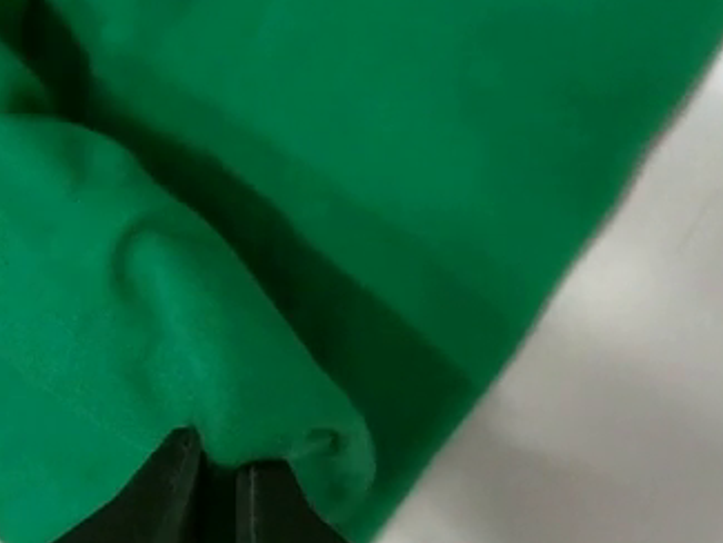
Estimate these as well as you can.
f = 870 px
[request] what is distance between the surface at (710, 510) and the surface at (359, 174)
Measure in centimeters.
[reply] Estimated: 9.3 cm.
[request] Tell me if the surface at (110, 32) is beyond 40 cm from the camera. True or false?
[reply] False.
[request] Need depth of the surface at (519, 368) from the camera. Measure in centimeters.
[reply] Close to 17.7 cm.
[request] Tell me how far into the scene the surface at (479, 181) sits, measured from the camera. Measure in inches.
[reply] The camera is 6.6 in from the surface at (479, 181).
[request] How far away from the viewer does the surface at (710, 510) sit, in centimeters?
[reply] Approximately 16.6 cm.
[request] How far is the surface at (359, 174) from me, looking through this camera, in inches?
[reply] I'd say 7.0 in.
